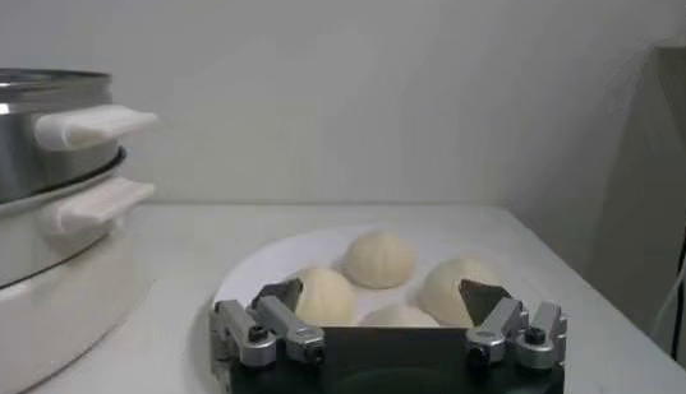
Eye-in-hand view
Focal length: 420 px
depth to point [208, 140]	65.4 cm.
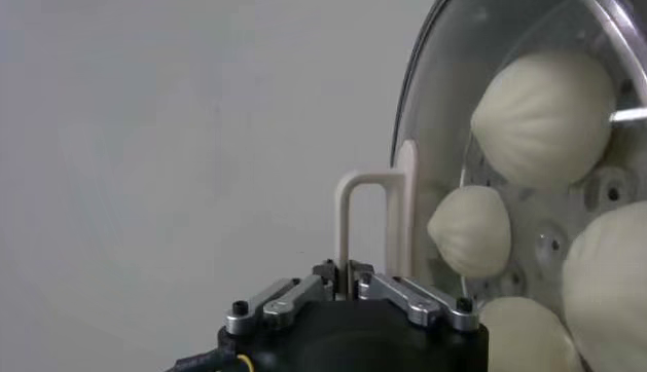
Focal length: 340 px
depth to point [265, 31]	51.6 cm.
